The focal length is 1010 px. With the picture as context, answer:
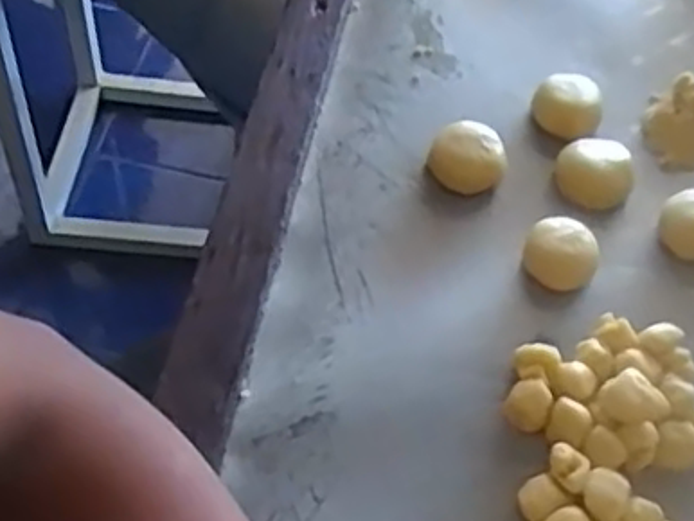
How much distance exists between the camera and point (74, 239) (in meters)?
1.31

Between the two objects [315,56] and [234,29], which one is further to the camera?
[234,29]

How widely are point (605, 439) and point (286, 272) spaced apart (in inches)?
6.70

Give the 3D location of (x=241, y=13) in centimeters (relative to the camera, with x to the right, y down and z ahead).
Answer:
(-7.9, -18.7, 75.6)

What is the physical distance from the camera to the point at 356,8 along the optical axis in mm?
609

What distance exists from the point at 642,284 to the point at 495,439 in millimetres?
123

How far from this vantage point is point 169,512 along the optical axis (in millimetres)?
352

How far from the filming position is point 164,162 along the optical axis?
1.43m

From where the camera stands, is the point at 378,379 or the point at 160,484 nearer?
the point at 160,484

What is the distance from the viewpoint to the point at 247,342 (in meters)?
0.47

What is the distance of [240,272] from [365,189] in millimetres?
91

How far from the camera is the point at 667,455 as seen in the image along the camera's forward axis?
1.467ft

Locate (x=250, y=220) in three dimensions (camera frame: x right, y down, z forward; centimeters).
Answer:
(-4.8, -2.0, 50.7)

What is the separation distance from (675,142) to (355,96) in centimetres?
18.4

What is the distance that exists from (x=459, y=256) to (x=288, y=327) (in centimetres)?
10.0

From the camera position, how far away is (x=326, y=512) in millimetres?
436

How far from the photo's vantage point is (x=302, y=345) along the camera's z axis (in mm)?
478

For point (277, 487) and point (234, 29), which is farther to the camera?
point (234, 29)

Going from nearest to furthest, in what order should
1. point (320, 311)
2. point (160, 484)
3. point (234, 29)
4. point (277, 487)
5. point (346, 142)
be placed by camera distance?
point (160, 484)
point (277, 487)
point (320, 311)
point (346, 142)
point (234, 29)

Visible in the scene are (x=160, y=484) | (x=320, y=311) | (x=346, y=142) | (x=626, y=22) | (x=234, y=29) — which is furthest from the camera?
(x=234, y=29)

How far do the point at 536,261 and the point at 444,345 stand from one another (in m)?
0.07

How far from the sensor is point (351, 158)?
54.6 centimetres

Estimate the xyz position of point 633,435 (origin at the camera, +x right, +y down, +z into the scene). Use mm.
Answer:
(127, 78, 446)
